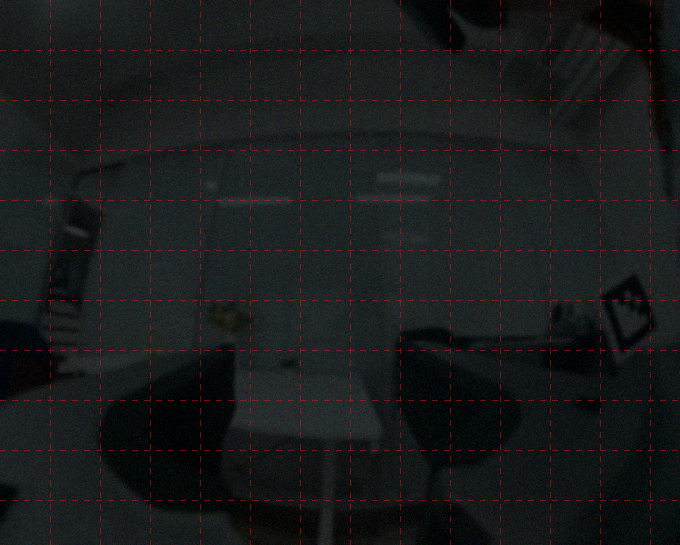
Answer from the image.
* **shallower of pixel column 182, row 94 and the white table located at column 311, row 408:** The white table located at column 311, row 408.
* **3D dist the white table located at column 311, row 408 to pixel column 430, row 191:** 4ft.
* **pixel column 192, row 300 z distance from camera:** 4ft.
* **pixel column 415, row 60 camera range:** 5ft.
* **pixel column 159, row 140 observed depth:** 5ft.
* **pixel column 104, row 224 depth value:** 4ft.
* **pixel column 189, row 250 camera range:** 4ft.
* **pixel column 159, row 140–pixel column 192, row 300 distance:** 5ft.
